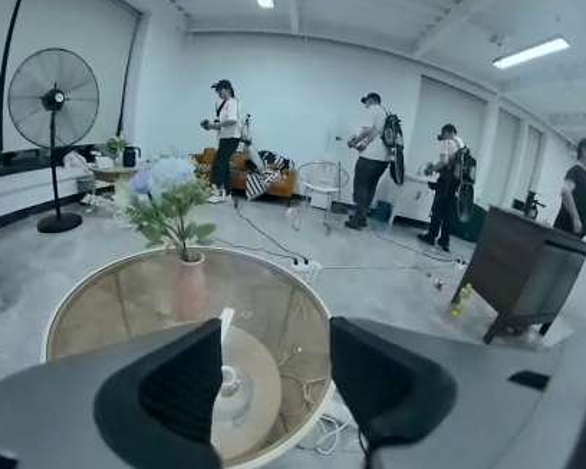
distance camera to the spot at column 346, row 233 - 2.48m.
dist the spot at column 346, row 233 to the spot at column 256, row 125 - 2.23m.
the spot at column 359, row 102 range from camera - 3.05m.
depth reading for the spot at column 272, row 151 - 3.35m.
